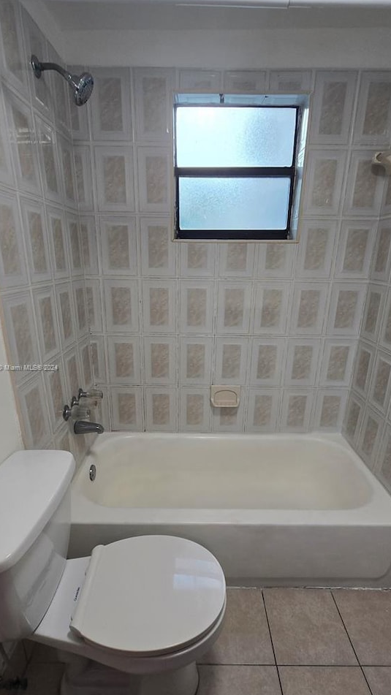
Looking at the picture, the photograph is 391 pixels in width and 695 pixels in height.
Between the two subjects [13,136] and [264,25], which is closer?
[13,136]

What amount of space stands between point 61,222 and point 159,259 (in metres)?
0.45

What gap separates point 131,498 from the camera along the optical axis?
1687 millimetres

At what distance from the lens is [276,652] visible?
107cm

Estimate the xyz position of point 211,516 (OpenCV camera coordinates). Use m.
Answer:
(0.06, 0.63, 1.22)

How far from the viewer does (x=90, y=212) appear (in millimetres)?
1566

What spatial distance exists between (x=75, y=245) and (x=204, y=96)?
33.2 inches

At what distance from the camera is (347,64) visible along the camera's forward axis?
143 centimetres

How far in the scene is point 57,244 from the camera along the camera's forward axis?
1313 millimetres

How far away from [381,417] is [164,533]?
1.03 meters

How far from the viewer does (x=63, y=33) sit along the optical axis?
1389mm

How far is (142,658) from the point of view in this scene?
749 mm

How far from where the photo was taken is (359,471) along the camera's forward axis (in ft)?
5.01

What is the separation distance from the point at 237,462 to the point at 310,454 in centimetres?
40

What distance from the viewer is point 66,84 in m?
1.44

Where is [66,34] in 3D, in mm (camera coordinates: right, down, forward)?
(-502, -1214, 1392)

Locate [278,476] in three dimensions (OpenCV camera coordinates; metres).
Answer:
(0.45, 0.71, 1.79)

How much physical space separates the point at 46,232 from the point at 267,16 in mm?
1143

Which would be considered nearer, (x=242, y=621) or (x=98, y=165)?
(x=242, y=621)

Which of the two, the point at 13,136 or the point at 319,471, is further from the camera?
the point at 319,471

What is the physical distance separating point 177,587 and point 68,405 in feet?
2.60

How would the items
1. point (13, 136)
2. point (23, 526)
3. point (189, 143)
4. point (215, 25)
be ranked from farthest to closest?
1. point (189, 143)
2. point (215, 25)
3. point (13, 136)
4. point (23, 526)

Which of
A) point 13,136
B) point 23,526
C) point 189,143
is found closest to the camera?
point 23,526
